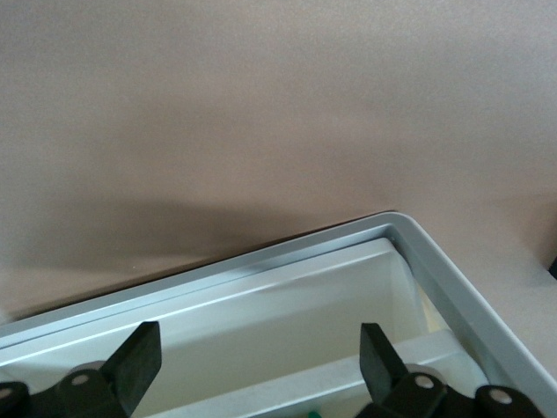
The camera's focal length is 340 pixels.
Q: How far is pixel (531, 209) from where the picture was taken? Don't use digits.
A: two hundred twenty-one millimetres
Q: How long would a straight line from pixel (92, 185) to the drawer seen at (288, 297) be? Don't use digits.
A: one hundred twenty-three millimetres
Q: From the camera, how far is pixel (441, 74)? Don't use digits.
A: one hundred sixty-five millimetres
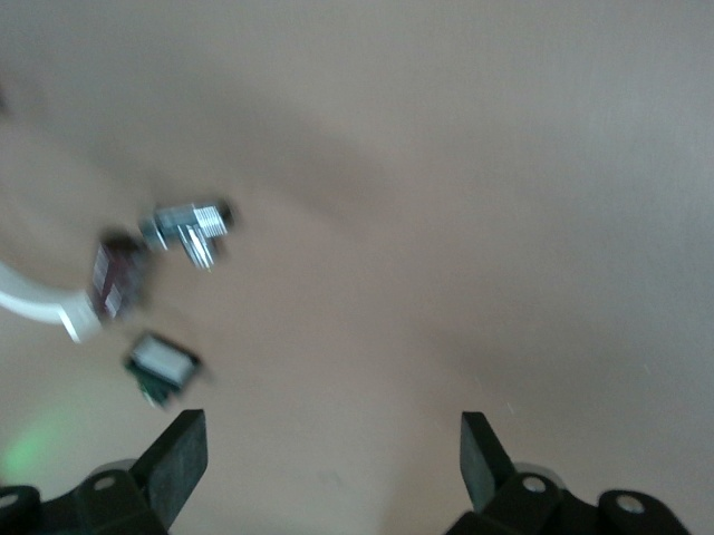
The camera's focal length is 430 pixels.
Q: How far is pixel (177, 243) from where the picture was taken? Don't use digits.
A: two hundred eighty-seven millimetres
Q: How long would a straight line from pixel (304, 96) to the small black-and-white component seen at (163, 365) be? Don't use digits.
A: two hundred thirty-two millimetres
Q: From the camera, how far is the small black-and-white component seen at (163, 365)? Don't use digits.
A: three hundred thirty-nine millimetres
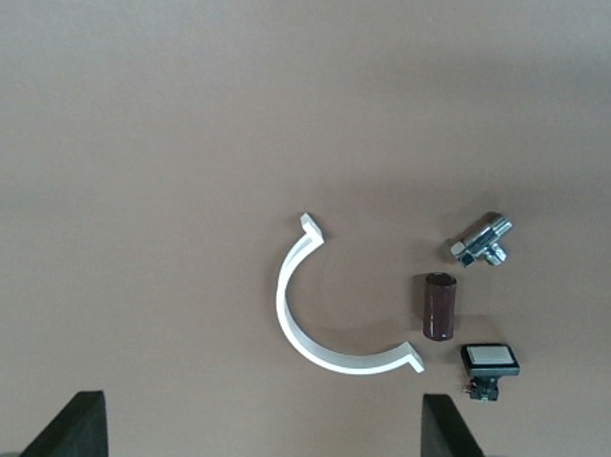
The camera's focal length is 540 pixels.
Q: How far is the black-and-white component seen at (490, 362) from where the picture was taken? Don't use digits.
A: five hundred thirty-three millimetres
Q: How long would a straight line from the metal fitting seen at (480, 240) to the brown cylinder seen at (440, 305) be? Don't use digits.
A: seventy-three millimetres
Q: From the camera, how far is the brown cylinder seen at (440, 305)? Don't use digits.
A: five hundred fifteen millimetres
